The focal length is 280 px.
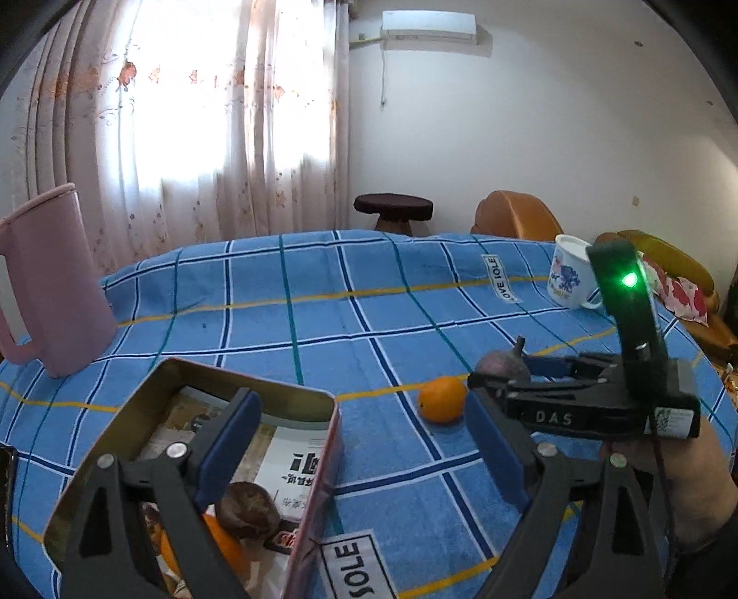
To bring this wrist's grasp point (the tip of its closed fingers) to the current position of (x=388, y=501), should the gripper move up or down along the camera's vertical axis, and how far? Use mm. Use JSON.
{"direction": "down", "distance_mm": 81}

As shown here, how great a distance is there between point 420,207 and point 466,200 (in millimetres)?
594

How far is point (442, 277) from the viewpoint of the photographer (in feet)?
1.255

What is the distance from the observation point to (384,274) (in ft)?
1.215

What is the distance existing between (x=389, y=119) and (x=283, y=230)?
4.698 ft

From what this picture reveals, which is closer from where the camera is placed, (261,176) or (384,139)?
(261,176)

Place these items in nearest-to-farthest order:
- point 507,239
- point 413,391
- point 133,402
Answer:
1. point 133,402
2. point 413,391
3. point 507,239

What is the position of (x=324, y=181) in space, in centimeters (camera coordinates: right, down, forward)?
(-27.3, -101.8, 195.7)

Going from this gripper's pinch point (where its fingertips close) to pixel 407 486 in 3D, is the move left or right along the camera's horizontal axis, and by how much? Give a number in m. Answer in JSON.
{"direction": "right", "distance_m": 0.030}

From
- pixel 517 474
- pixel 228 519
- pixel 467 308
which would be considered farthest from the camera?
pixel 467 308

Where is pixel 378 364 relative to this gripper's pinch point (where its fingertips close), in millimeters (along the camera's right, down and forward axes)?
(17, 10, 126)

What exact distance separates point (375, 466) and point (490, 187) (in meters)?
2.479

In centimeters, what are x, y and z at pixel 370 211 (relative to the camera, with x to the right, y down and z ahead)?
(6.6, -74.8, 193.8)

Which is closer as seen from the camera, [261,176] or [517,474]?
[517,474]

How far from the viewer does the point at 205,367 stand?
18.1 cm

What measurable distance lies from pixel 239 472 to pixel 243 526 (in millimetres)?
61

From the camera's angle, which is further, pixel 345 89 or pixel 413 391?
pixel 345 89

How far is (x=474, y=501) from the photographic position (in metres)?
0.144

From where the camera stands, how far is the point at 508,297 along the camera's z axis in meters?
0.380

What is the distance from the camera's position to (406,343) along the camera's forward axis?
0.284 meters

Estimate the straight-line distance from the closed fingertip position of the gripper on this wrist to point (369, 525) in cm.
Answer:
9.1

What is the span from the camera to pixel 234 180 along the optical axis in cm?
112.0

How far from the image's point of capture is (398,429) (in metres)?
0.197

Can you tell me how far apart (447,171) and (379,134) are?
0.675 m

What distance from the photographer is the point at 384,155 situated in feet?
7.167

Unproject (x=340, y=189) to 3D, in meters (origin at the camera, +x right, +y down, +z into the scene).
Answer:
(-0.177, -1.074, 2.234)

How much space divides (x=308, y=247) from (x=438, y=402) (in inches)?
10.53
